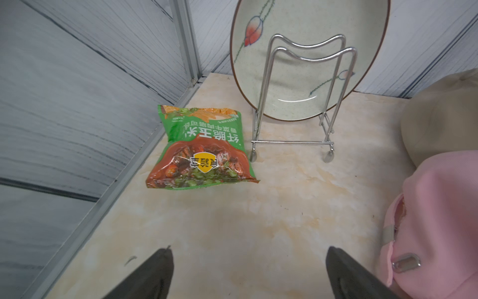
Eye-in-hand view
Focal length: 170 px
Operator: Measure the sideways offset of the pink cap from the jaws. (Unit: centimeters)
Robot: 16.8 cm to the right
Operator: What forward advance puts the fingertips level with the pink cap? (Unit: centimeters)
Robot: 4.4 cm
